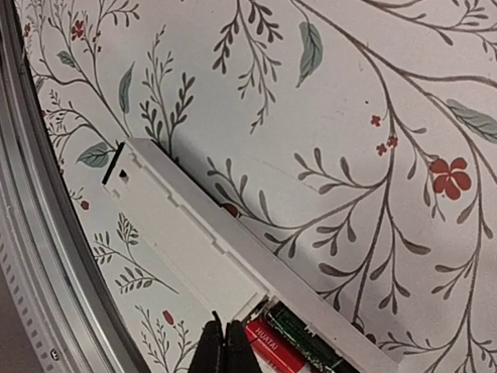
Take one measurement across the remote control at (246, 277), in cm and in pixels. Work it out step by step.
Actual size ≈ 3.2 cm
Edge pixels: (216, 311), (271, 251)
Apparent size = √((271 − 216)² + (311 − 251)²) = 81 px
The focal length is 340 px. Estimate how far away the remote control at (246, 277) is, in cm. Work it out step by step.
Depth = focal length × actual size / apparent size = 340 × 3.2 / 81 = 13.4 cm
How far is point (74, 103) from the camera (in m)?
0.213
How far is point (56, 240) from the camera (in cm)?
22.4
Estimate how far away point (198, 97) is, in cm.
15.8
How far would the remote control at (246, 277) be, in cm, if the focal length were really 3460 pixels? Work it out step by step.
Depth = focal length × actual size / apparent size = 3460 × 3.2 / 81 = 136.7 cm
